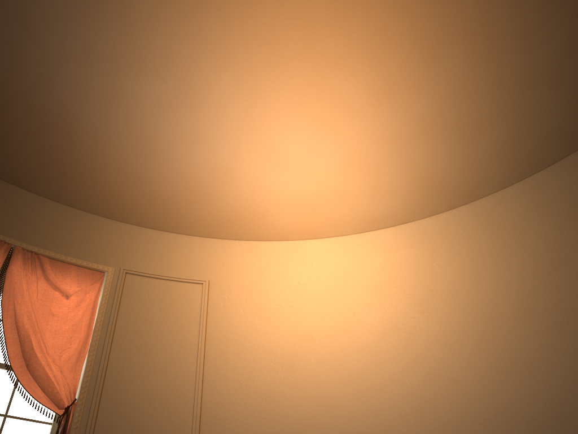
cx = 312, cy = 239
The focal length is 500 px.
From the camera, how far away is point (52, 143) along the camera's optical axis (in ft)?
11.9

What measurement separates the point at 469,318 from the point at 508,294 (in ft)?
1.13

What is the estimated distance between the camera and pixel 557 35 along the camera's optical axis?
10.9ft

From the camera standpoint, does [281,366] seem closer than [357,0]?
No

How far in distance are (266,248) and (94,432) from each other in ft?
6.67

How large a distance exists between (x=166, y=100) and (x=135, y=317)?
1.60 metres

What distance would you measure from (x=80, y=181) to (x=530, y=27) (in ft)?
11.2

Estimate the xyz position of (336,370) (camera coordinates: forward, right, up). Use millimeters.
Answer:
(3766, 181, -979)

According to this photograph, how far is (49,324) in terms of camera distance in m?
3.45

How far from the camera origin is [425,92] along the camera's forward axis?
3.57 meters

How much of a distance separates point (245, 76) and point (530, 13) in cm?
188

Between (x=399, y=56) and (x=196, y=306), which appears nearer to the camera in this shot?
(x=399, y=56)

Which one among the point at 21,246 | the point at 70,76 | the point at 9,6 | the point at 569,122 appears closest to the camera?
the point at 9,6

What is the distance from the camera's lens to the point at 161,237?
4346mm

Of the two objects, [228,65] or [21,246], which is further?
[21,246]

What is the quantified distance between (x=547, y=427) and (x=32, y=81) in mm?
3985

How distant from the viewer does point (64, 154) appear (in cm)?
371

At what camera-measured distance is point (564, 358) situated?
336 centimetres

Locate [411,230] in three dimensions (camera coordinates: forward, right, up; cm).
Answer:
(452, 90, 9)

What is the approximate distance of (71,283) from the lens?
12.2 feet

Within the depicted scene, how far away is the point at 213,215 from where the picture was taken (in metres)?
4.31

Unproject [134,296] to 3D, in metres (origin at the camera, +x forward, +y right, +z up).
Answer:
(3.86, -1.37, -0.44)

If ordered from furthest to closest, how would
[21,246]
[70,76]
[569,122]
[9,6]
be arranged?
[569,122] > [21,246] > [70,76] > [9,6]
